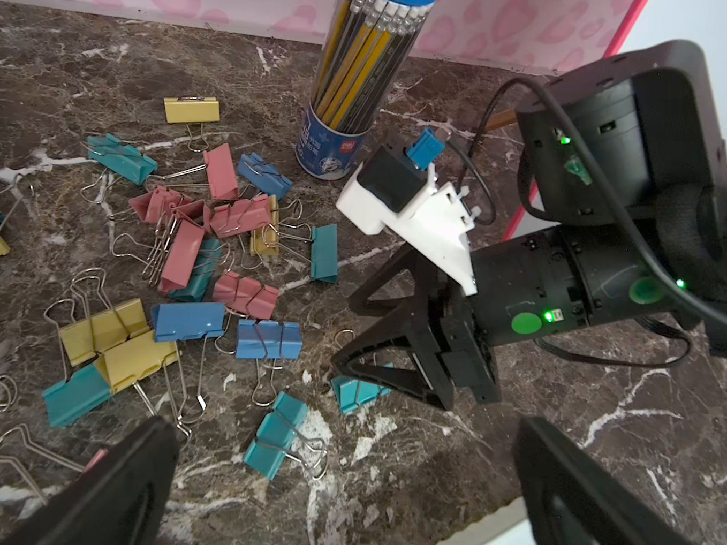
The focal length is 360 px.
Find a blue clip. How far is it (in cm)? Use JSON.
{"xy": [255, 170], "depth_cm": 35.4}
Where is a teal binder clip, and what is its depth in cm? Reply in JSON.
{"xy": [269, 449], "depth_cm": 25.7}
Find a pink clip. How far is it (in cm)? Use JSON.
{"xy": [223, 183], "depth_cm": 33.7}
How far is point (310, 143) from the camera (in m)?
0.357
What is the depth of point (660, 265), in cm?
15.7
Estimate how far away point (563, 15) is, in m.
0.585
